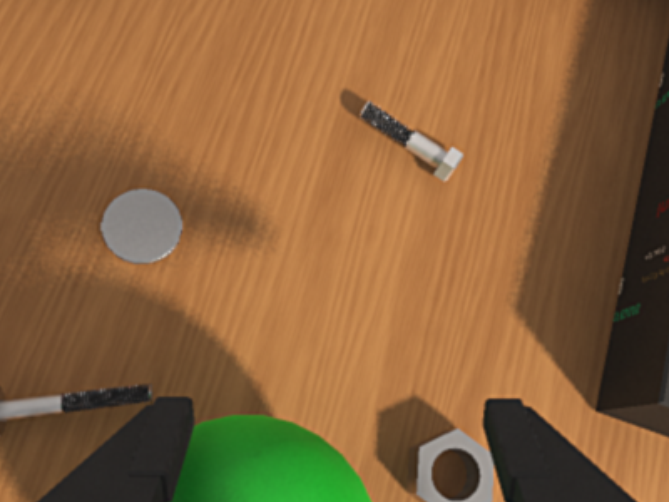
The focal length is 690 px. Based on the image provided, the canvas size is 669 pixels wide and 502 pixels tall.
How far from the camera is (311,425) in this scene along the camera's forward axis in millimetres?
176

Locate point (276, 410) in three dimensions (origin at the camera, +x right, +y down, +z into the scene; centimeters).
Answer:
(-1.5, 4.1, 17.6)

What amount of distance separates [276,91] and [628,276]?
115mm

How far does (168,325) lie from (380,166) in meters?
0.07

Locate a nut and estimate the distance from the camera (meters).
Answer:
(474, 482), 0.172 meters

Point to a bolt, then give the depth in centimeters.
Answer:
(413,141), 19.6 centimeters

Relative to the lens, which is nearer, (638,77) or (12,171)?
(12,171)

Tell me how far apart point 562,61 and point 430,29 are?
44 mm

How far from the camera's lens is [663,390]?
0.529 ft

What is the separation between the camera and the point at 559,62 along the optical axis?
221 millimetres

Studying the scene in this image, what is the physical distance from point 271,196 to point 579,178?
0.309 feet

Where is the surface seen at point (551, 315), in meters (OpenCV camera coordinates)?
(0.062, 0.018, 0.195)

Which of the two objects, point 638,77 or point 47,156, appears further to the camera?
point 638,77

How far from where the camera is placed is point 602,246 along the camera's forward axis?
20.4 centimetres

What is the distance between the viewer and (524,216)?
20.3 cm

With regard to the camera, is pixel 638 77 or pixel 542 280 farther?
pixel 638 77

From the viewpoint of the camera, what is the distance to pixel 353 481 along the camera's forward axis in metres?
0.14

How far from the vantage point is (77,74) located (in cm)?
19.5

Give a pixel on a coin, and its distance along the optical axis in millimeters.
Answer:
(141, 226), 183 millimeters

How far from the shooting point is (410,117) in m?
0.21
